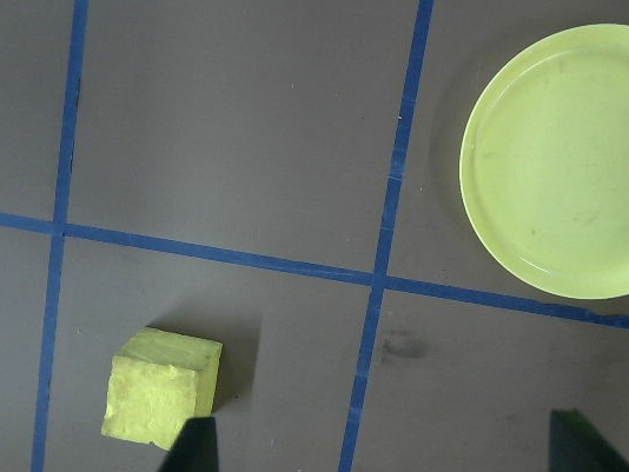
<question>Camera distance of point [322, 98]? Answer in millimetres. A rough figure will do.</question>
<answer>~386 millimetres</answer>
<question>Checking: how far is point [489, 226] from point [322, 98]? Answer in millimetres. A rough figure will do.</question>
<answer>~150 millimetres</answer>
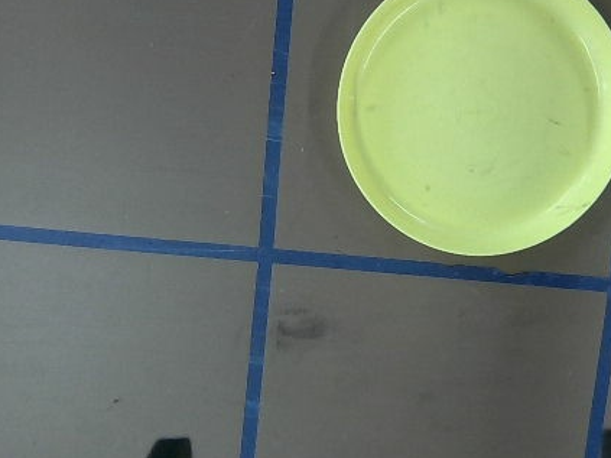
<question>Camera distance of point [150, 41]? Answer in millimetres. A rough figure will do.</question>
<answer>~430 millimetres</answer>
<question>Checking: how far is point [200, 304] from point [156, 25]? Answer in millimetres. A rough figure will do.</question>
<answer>~185 millimetres</answer>
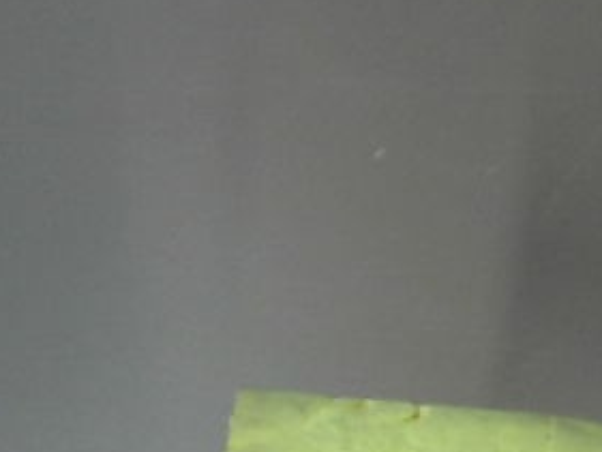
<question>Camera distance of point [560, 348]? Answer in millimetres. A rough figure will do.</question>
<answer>~278 millimetres</answer>
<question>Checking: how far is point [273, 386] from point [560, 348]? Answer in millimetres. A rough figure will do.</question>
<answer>~83 millimetres</answer>
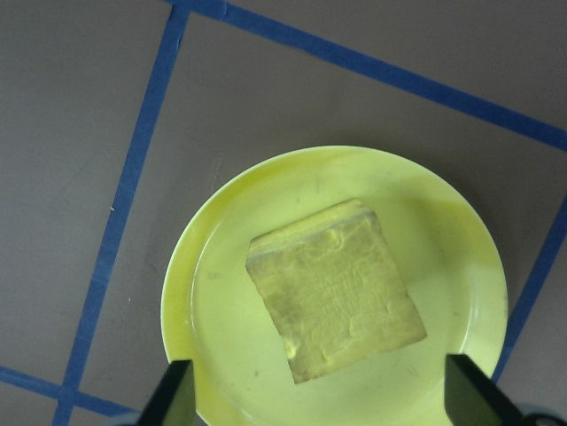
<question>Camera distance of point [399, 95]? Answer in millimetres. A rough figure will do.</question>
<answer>~219 millimetres</answer>
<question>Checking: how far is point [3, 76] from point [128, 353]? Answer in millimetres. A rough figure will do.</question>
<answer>~169 millimetres</answer>
